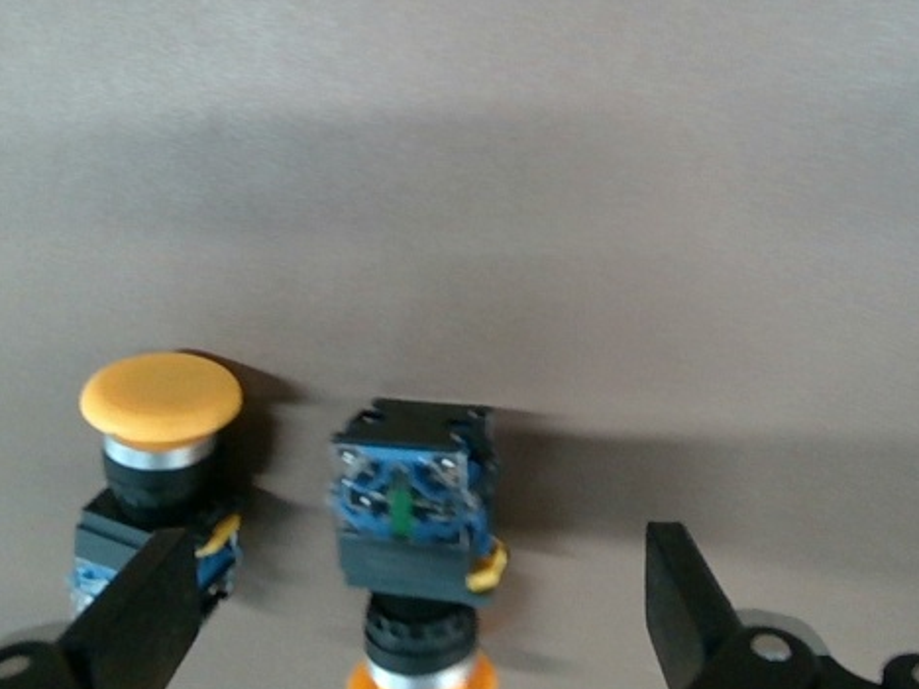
[INFO] Up/down (gripper camera) from the gripper's centerline to the yellow-capped button near (163, 399): up
[INFO] lateral correction for the yellow-capped button near (163, 399): left
[INFO] approach-axis distance from fingertips to the yellow-capped button near (163, 399) (inches): 1.3
